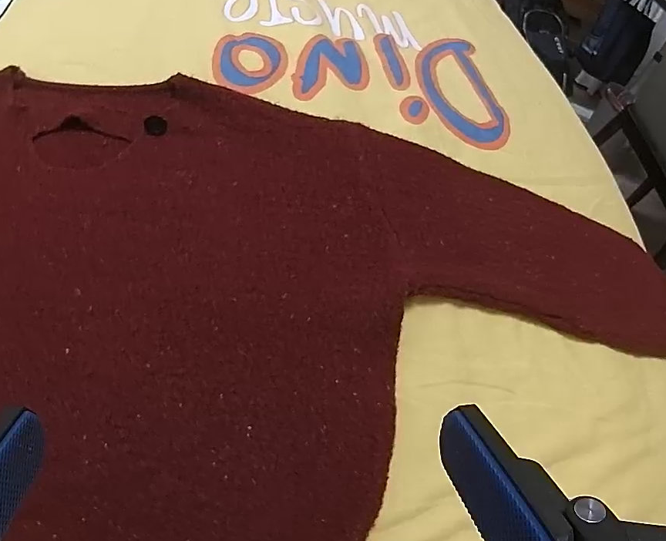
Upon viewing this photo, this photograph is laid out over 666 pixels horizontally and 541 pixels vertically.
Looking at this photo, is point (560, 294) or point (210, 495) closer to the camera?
point (210, 495)

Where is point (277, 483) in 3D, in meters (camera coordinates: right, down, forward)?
(-0.030, 0.130, 0.270)

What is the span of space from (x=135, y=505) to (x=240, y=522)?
6.4 centimetres

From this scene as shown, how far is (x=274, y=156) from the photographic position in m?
0.383

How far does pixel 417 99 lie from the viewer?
49.3 centimetres

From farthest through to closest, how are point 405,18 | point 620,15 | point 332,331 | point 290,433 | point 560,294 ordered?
point 620,15 > point 405,18 > point 560,294 > point 332,331 > point 290,433

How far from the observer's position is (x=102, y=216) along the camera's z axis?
0.319 meters

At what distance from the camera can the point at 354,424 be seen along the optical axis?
0.300 metres

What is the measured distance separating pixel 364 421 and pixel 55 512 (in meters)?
0.204

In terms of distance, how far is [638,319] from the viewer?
1.441ft

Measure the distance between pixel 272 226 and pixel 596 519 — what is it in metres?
0.309

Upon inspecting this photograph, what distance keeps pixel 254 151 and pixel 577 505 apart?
1.170 feet

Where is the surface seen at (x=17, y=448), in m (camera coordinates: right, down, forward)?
(-0.067, 0.040, 0.081)

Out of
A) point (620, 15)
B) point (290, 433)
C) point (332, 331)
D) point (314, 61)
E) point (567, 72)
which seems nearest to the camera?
point (290, 433)

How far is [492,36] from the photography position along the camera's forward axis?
0.692 metres

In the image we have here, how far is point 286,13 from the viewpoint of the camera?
0.528 metres

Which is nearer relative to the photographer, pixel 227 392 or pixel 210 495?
pixel 210 495

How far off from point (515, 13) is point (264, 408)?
166.1cm

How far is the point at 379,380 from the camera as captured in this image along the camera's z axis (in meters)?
0.319

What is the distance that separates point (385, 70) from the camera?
51.1 cm

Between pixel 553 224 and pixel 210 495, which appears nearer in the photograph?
pixel 210 495

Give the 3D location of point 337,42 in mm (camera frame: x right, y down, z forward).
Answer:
(13, -269, 520)

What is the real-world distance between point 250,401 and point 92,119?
269mm
